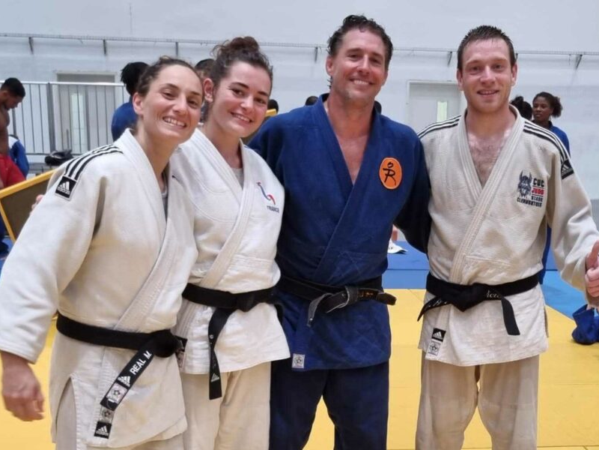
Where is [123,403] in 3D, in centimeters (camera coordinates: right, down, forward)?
(-45, 46, 153)

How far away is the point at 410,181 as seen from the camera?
6.94ft

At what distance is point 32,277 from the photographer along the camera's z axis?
138 centimetres

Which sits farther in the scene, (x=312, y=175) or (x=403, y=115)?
(x=403, y=115)

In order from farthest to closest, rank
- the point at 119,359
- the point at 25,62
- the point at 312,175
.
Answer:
the point at 25,62 → the point at 312,175 → the point at 119,359

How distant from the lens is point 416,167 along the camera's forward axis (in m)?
2.16

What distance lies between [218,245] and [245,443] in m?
0.64

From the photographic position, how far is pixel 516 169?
2.09 metres

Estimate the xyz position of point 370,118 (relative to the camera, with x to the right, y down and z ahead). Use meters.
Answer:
(0.25, -0.38, 2.12)

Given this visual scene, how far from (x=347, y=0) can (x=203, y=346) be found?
31.8 feet

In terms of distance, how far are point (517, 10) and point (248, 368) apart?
426 inches

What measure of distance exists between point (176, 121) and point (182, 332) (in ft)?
2.02

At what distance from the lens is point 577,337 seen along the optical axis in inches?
164

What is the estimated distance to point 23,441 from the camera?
108 inches

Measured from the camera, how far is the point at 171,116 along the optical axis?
5.15 feet

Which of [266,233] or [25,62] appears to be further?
[25,62]

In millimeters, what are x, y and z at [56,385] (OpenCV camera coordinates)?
(-635, 418, 1546)

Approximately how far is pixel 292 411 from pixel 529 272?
3.25ft

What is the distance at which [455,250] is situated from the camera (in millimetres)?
2131

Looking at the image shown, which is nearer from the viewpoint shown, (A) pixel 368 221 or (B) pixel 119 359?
(B) pixel 119 359

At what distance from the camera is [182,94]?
1.59 metres

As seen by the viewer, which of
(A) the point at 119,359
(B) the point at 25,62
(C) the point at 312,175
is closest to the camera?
(A) the point at 119,359

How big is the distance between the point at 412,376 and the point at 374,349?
161cm
